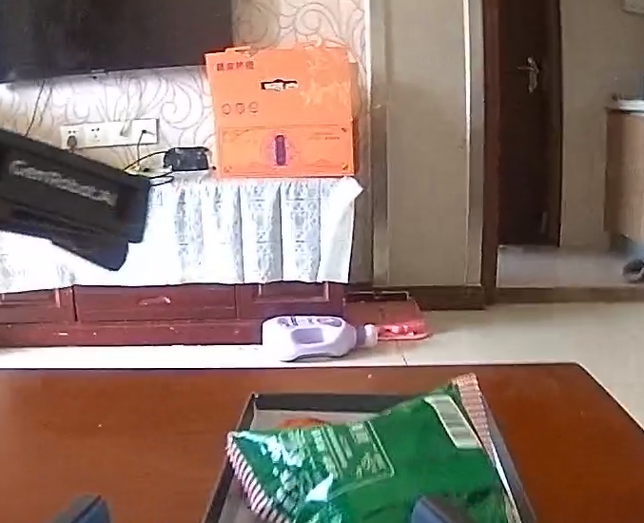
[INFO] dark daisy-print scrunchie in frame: N.
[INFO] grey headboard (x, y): No grey headboard in view.
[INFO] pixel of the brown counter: (23, 437)
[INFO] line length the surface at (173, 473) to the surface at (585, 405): 1 ft.
